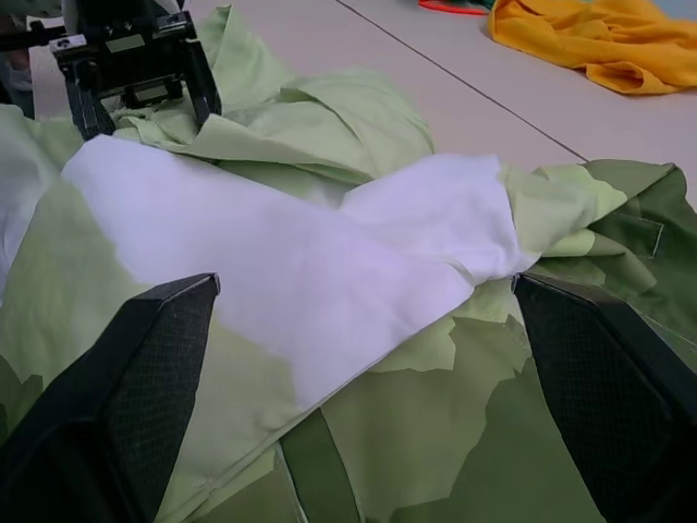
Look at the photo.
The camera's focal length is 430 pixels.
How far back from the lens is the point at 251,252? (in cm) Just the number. 16.5
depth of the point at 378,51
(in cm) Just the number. 45.5
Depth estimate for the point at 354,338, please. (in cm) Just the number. 14.8
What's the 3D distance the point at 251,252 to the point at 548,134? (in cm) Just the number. 29.6
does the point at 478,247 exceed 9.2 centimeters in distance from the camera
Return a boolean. true
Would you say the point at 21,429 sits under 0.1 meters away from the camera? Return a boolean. true
